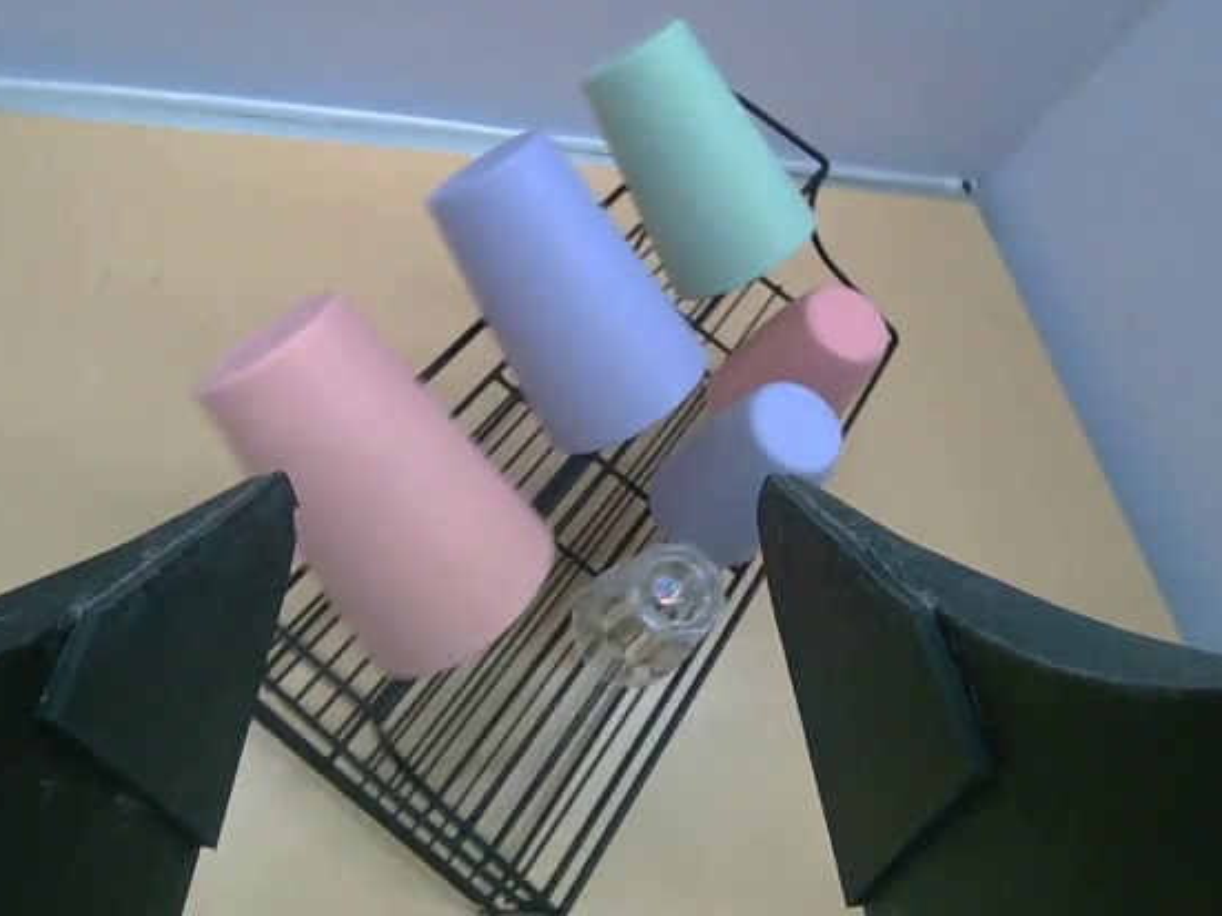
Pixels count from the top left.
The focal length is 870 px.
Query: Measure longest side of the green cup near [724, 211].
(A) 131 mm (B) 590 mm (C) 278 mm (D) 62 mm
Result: (A)
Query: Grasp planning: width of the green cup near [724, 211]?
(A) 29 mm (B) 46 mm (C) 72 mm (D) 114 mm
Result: (C)
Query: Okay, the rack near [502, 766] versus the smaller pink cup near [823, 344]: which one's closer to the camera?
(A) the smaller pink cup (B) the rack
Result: (A)
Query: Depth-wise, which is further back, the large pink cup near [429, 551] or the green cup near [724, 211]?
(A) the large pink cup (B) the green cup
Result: (B)
